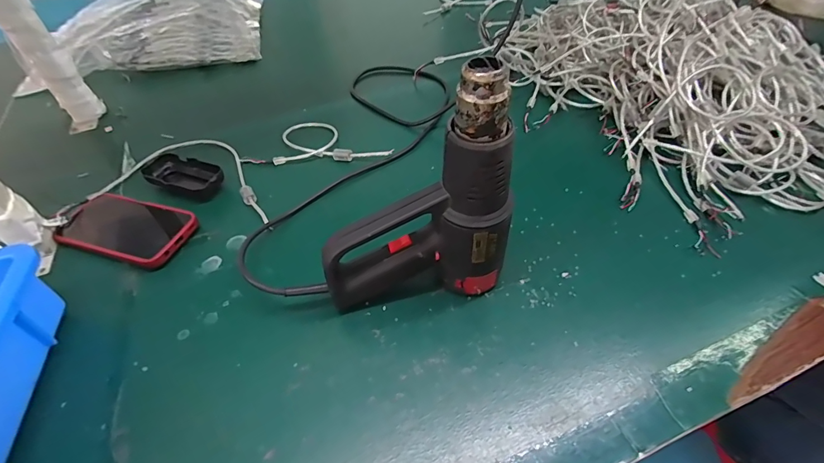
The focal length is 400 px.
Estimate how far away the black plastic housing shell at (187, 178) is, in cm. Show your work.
Edge pixels: (144, 166), (220, 188)
Real size ≈ 10.8 cm
Size in the image = √((220 - 144)² + (188 - 166)²) = 79 px
Depth = focal length × real size / size in the image = 400 × 10.8 / 79 = 54.7 cm
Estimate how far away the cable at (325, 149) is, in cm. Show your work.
Edge pixels: (241, 159), (394, 150)
Real size ≈ 22.7 cm
Size in the image = √((394 - 241)² + (159 - 150)²) = 153 px
Depth = focal length × real size / size in the image = 400 × 22.7 / 153 = 59.3 cm
